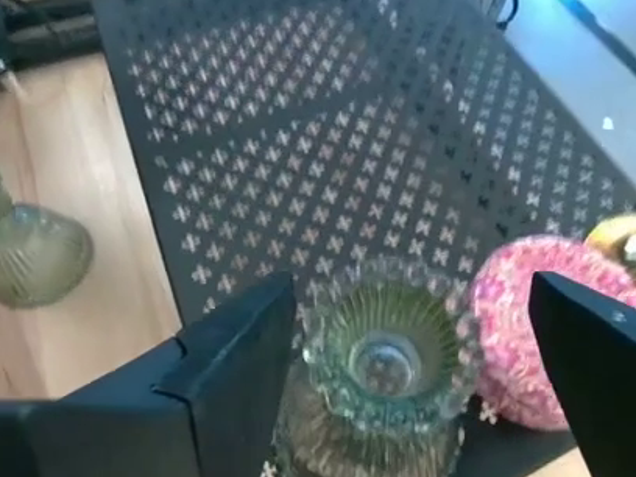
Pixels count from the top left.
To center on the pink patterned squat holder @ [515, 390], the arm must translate right.
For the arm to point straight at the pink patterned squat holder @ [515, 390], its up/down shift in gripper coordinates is 5 cm down.
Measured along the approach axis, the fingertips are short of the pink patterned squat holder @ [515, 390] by 3 cm.
